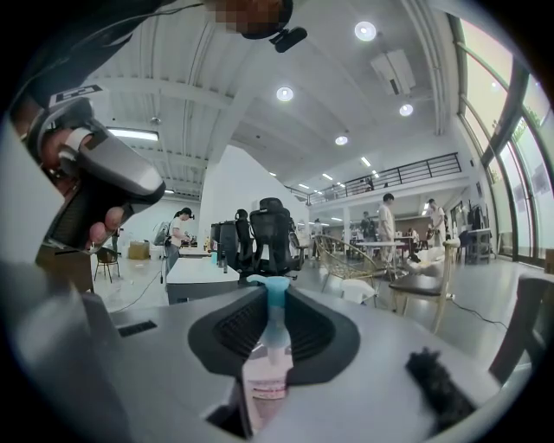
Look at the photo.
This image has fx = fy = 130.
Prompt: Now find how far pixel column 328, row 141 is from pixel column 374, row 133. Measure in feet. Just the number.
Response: 7.3

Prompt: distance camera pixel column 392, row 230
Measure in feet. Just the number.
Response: 7.3

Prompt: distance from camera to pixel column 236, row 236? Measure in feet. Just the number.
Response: 7.4

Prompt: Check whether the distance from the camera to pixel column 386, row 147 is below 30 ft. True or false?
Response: true

